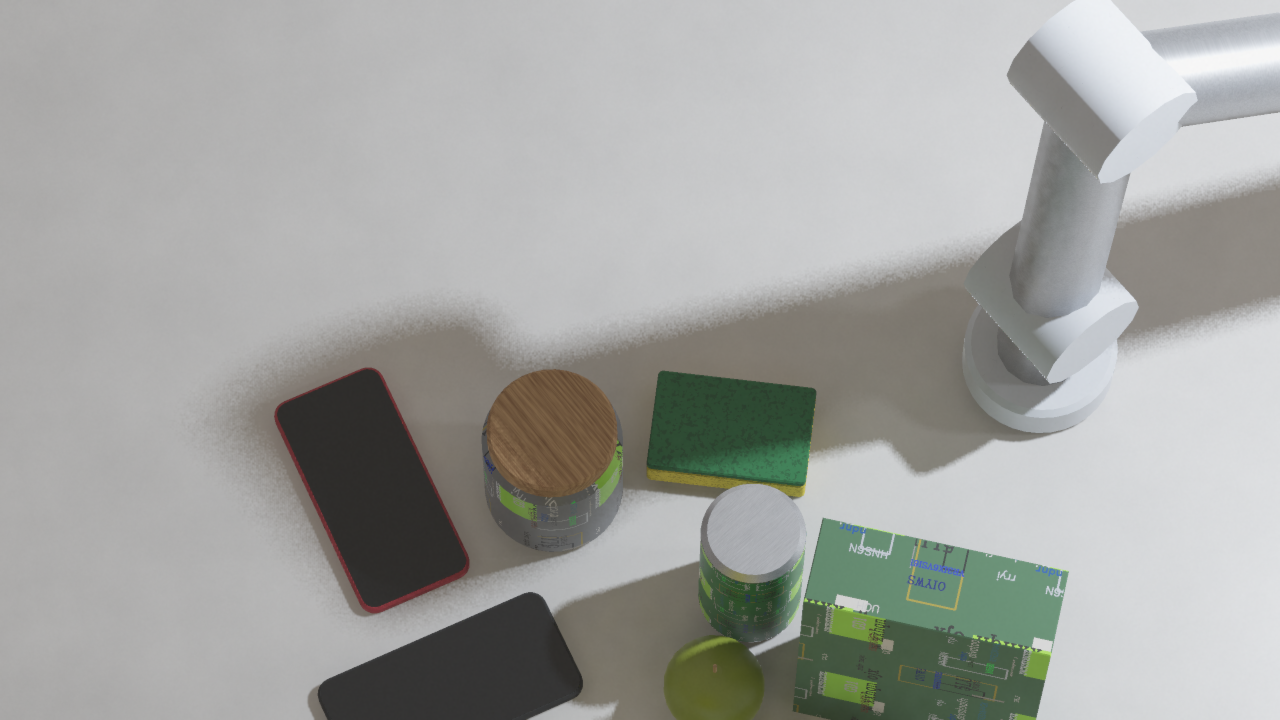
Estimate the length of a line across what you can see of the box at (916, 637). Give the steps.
Physical size ≈ 15.1 cm
Edge pixels: (802, 613), (1048, 666)
Apparent size = √((1048 - 802)² + (666 - 613)²) = 252 px
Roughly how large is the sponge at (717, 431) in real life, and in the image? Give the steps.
Physical size ≈ 10.4 cm
Edge pixels: (651, 424), (810, 442)
Apparent size = √((810 - 651)² + (442 - 424)²) = 160 px
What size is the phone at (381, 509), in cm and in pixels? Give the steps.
Physical size ≈ 15.8 cm
Edge pixels: (323, 385), (421, 594)
Apparent size = √((421 - 323)² + (594 - 385)²) = 231 px
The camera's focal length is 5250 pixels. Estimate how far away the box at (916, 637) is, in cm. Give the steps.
Distance = focal length · physical size / apparent size = 5250 · 15.1 / 252 = 314.6 cm
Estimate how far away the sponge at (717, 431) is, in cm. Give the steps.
Distance = focal length · physical size / apparent size = 5250 · 10.4 / 160 = 341.2 cm
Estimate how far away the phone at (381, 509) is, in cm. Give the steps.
Distance = focal length · physical size / apparent size = 5250 · 15.8 / 231 = 359.1 cm
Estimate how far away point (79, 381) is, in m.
3.439
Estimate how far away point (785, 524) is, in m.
3.273
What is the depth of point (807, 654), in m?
3.245
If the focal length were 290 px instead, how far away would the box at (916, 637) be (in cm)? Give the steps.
Distance = focal length · physical size / apparent size = 290 · 15.1 / 252 = 17.4 cm
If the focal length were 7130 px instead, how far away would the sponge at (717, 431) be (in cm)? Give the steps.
Distance = focal length · physical size / apparent size = 7130 · 10.4 / 160 = 463.4 cm
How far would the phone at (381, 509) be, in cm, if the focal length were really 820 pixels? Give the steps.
Distance = focal length · physical size / apparent size = 820 · 15.8 / 231 = 56.1 cm
